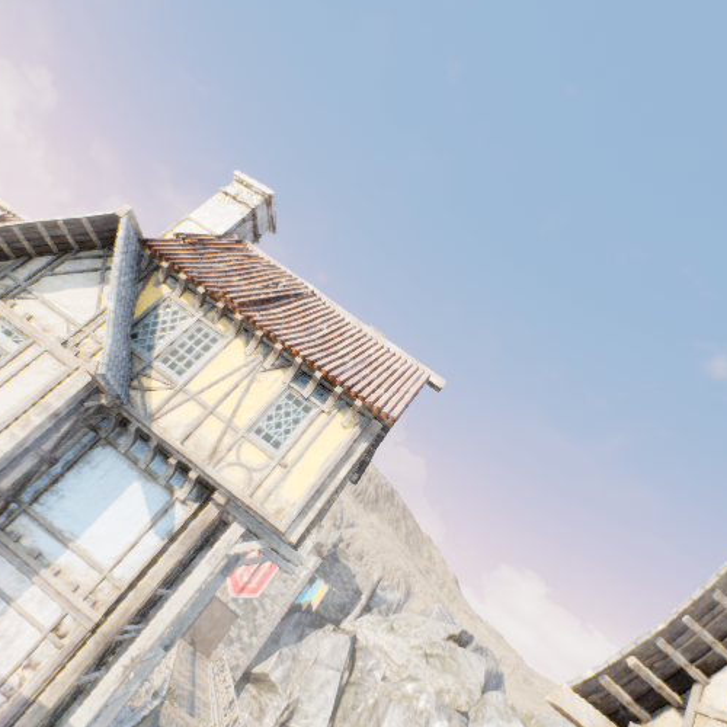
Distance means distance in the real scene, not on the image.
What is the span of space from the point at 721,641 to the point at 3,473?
10315mm

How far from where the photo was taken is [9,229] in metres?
9.27

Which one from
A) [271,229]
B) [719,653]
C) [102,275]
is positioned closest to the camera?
[719,653]

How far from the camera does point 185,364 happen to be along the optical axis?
373 inches

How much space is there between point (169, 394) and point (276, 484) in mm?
2801

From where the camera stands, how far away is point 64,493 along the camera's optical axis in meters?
8.40

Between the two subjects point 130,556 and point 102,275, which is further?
point 102,275

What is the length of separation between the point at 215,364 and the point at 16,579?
203 inches

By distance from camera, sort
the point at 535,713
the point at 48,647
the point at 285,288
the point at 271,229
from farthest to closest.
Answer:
the point at 535,713 > the point at 271,229 > the point at 285,288 > the point at 48,647

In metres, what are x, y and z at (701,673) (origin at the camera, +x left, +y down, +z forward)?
(-3.61, 3.33, 4.80)

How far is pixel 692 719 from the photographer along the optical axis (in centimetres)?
461

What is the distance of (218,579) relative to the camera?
10.4 meters

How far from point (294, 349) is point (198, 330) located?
2.15 m

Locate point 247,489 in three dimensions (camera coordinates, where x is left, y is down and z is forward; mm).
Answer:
(2183, 2379, 8492)

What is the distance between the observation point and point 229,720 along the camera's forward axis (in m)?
22.1

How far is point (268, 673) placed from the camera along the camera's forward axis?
36.2 m

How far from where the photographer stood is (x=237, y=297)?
10082 mm

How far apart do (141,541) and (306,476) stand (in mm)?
3248

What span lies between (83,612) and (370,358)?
7.93 m

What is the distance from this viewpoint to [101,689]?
22.7ft

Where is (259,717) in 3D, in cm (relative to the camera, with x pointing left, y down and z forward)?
(824, 2797, 3413)

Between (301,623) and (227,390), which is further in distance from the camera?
(301,623)

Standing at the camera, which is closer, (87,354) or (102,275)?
(87,354)
